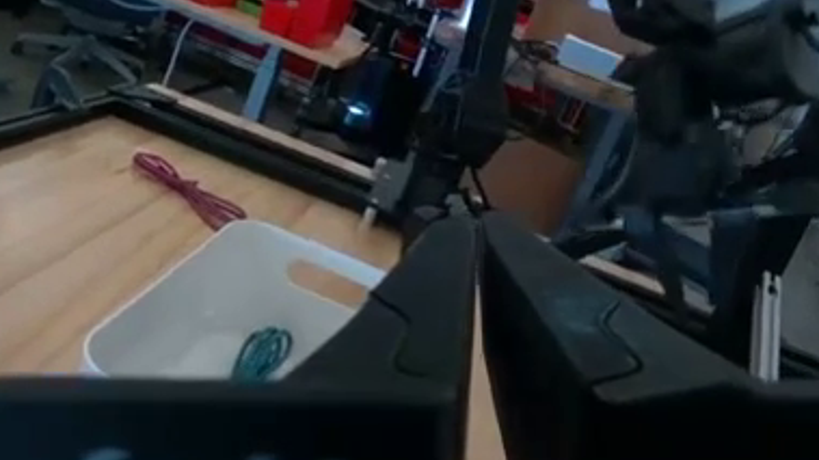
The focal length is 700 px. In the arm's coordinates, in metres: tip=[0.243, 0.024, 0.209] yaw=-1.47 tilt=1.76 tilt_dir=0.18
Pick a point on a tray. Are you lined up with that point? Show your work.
Tray: pixel (189, 305)
Going straight down, the gripper lands: below the picture
Gap right in the picture ≈ -0.086 m
Gap up in the picture ≈ 0.282 m
Picture right, in the arm's axes = (cos(yaw), sin(yaw)) = (cos(-1.47), sin(-1.47)) = (0.101, -0.995)
Picture up, in the arm's axes = (-sin(yaw), cos(yaw)) = (0.995, 0.101)
Move = gap right × picture right + gap up × picture up = -0.086 × (0.101, -0.995) + 0.282 × (0.995, 0.101) = (0.272, 0.114) m
Target = tip + move = (0.243, 0.024) + (0.272, 0.114) = (0.515, 0.138) m
Length of the move = √(0.272² + 0.114²) = 0.295 m
Lined up (within 0.02 m)? 0.295 ≥ 0.02, so no
